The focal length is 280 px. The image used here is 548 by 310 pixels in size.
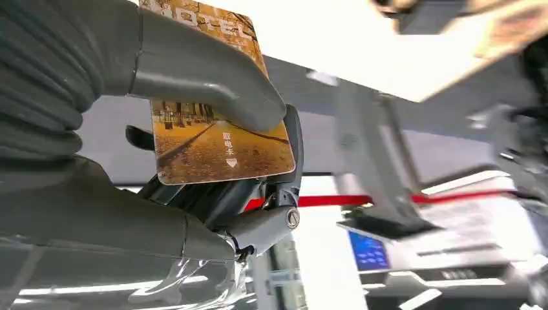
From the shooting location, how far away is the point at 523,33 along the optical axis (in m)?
0.454

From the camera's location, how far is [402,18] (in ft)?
1.121
